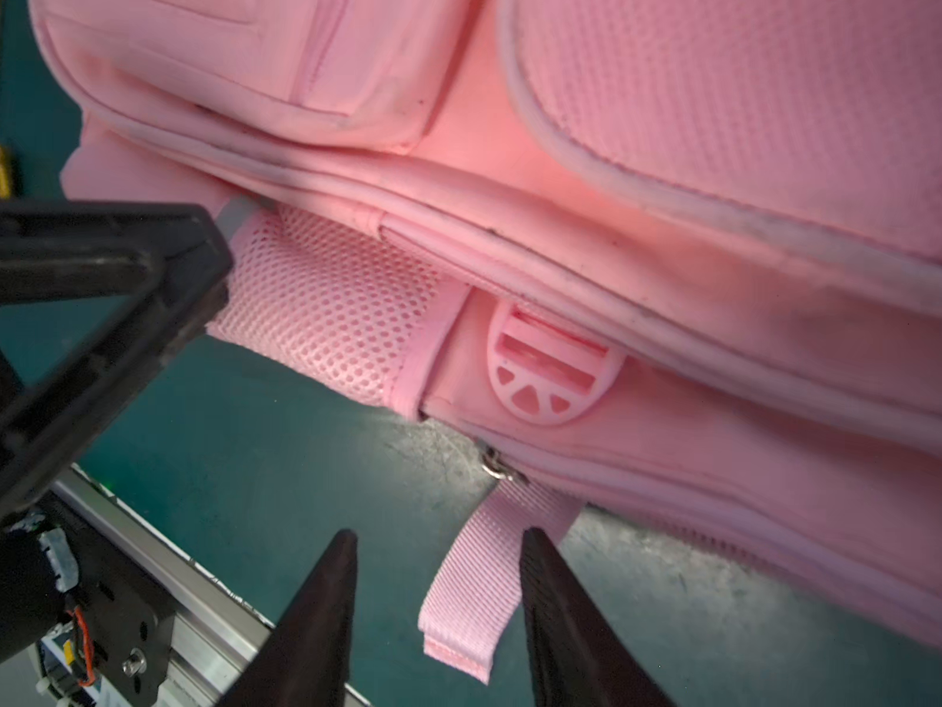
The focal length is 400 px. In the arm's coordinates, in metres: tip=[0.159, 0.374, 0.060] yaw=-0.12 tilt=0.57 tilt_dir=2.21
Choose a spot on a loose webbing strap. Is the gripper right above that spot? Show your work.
Loose webbing strap: pixel (484, 587)
Spot straight below the gripper: (488, 509)
Gap right in the image ≈ 0.001 m
Gap up in the image ≈ -0.019 m
Image right, in the arm's axes = (cos(yaw), sin(yaw)) = (cos(-0.12), sin(-0.12)) = (0.993, -0.120)
Image up, in the arm's axes = (-sin(yaw), cos(yaw)) = (0.120, 0.993)
Move = gap right × image right + gap up × image up = 0.001 × (0.993, -0.120) + (-0.019) × (0.120, 0.993) = (-0.001, -0.019) m
Target = tip + move = (0.159, 0.374) + (-0.001, -0.019) = (0.158, 0.355) m
Length of the move = √((-0.001)² + (-0.019)²) = 0.019 m
Lined up (within 0.02 m)? 0.019 < 0.02, so yes
